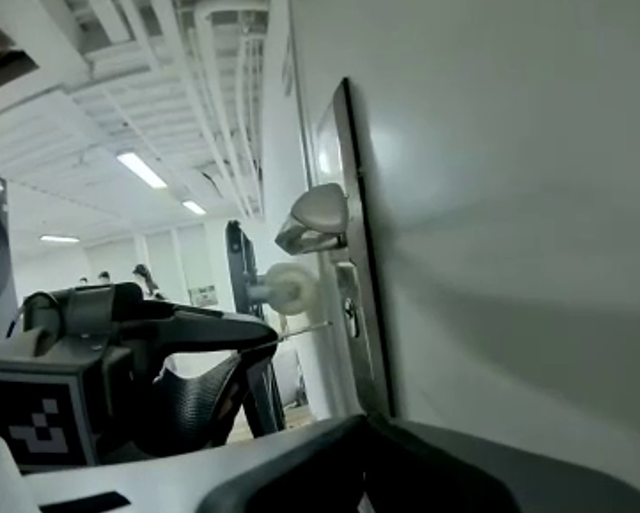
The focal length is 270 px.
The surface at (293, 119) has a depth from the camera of 615 millimeters.
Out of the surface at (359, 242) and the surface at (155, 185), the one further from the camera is the surface at (155, 185).
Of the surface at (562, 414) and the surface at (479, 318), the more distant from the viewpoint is the surface at (479, 318).
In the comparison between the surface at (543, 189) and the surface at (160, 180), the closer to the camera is the surface at (543, 189).
